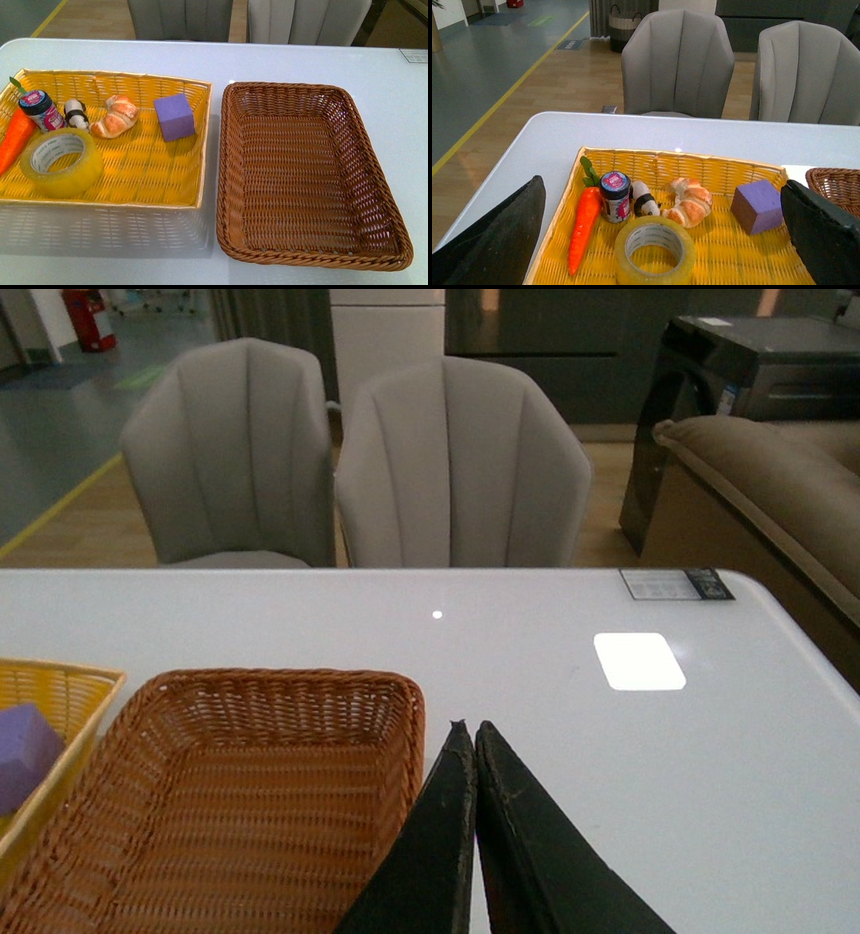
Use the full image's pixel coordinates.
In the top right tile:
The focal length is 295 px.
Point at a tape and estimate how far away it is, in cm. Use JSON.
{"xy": [652, 280], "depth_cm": 36.0}
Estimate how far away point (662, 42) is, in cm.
109.6
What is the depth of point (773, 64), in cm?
98.5
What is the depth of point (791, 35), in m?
0.999
